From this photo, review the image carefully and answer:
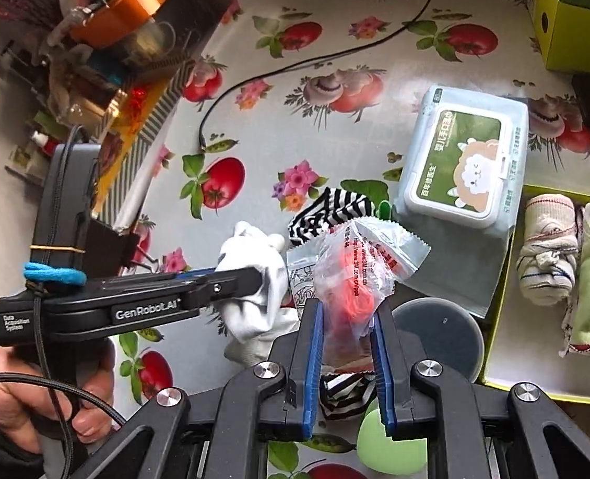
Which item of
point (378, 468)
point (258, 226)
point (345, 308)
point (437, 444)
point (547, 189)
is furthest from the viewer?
point (258, 226)

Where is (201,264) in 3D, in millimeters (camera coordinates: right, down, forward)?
(-107, 28, 356)

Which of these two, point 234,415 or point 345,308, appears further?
point 345,308

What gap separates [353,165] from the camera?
306mm

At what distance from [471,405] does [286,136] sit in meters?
0.338

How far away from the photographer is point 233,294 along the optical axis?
215 mm

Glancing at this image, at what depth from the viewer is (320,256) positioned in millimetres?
134

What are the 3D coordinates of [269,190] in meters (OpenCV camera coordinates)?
(-0.028, -0.052, 0.342)

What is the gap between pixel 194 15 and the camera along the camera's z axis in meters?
0.522

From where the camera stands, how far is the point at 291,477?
0.789 ft

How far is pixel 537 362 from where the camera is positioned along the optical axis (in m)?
0.180

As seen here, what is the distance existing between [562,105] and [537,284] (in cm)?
20.7

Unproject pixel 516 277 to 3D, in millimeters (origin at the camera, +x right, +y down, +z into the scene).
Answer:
(169, 32, 205)

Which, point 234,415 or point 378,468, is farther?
point 378,468

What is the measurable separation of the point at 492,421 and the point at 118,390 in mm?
455

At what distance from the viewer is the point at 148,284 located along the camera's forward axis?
6.24 inches

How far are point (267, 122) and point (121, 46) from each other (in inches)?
17.81

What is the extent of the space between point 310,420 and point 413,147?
0.206 m

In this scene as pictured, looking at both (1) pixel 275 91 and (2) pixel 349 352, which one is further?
(1) pixel 275 91

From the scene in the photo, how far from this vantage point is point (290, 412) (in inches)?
2.82

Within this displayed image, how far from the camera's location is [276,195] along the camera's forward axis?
1.103 feet

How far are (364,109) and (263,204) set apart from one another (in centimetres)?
14.9

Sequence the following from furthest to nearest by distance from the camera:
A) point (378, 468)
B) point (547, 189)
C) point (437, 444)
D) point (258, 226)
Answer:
point (258, 226)
point (547, 189)
point (378, 468)
point (437, 444)
